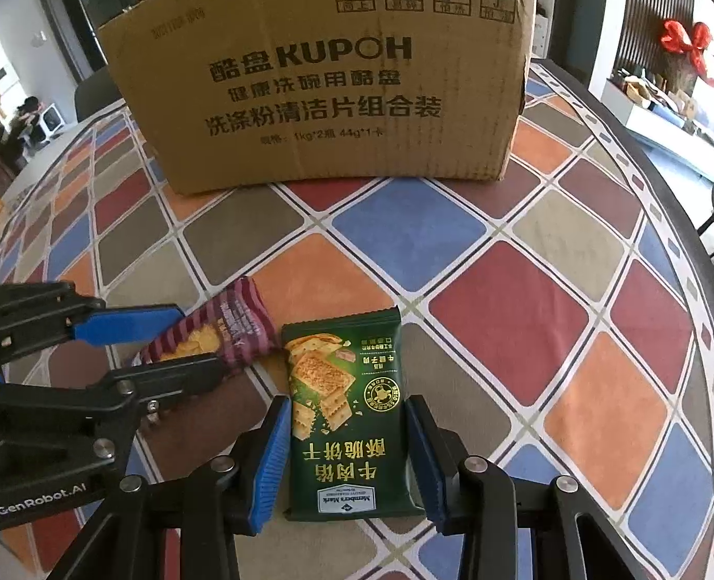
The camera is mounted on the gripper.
**Question:** is the green cracker pack near (351, 421) more distant from the lens than point (407, 193)
Return a boolean.
**Answer:** false

**Question:** whether point (299, 233) is farther from the viewer than point (230, 385)
Return a boolean.
**Answer:** true

**Question:** Say how far the green cracker pack near (351, 421) is from point (536, 285). [cm] No need to be exact. Tell me briefly.
**Answer:** It's about 12 centimeters.

**Question:** Need to know how much deeper point (430, 326) is than point (394, 372). [cm] No need to be exact. Tell me briefly.
**Answer:** 2 centimeters farther.

**Question:** Distance of point (356, 425) from camera < 8 centimeters? Return a boolean.
**Answer:** false

**Question:** How far away from the viewer does point (536, 285) sit? [cm] No need to be exact. Tell me briefly.
**Answer:** 15 centimeters or so.

**Question:** How far is it from point (407, 193) over to point (230, 385)? [cm] No need to be exact. Tell me briefly.
**Answer:** My estimate is 15 centimeters.

**Question:** Compute the norm of the vector from point (299, 233) to point (394, 372). [cm] No need to be exact. Tell me briefly.
**Answer:** Just about 10 centimeters.

